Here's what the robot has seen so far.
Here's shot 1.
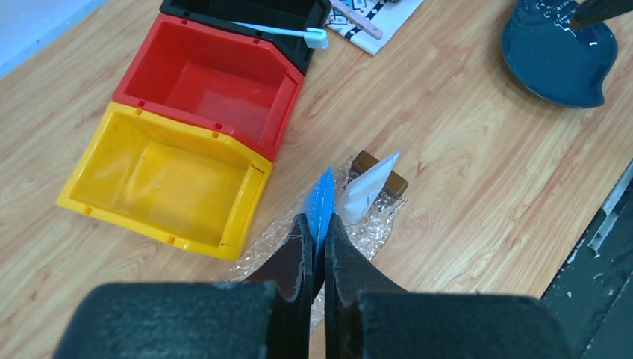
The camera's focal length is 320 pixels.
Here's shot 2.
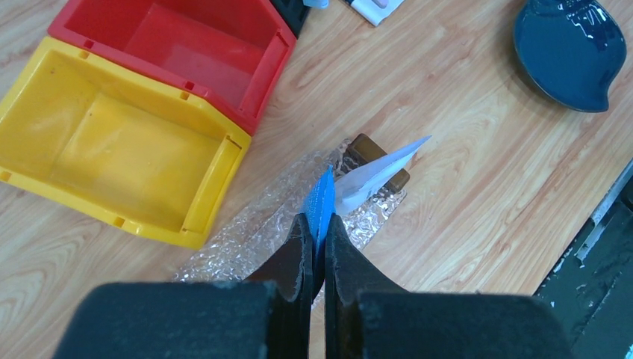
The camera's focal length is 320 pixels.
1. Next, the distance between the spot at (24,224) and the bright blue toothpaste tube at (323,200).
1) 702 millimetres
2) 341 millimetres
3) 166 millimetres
2) 341 millimetres
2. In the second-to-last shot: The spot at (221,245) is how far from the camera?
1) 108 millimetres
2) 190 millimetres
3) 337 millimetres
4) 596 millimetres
3) 337 millimetres
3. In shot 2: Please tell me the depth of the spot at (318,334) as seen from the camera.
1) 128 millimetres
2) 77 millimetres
2) 77 millimetres
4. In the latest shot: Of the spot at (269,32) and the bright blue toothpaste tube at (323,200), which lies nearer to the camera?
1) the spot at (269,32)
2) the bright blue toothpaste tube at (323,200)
2) the bright blue toothpaste tube at (323,200)
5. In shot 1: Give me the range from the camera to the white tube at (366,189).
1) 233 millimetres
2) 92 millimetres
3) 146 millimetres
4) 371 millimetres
1) 233 millimetres
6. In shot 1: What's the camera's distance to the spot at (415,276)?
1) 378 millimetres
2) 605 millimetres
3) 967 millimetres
1) 378 millimetres
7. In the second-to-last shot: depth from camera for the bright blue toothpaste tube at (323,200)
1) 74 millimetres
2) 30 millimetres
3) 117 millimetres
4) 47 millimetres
3) 117 millimetres
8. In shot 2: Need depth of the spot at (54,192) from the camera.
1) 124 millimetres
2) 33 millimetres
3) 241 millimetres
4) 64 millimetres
3) 241 millimetres
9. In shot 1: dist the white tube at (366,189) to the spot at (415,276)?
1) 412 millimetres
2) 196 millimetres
2) 196 millimetres
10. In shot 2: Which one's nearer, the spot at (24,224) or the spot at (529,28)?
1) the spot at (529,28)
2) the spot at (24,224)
2) the spot at (24,224)
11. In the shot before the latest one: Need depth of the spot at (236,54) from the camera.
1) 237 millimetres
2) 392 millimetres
2) 392 millimetres
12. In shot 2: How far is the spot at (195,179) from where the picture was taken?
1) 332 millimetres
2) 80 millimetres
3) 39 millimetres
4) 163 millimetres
1) 332 millimetres
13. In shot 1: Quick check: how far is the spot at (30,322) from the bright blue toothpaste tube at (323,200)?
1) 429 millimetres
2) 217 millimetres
1) 429 millimetres
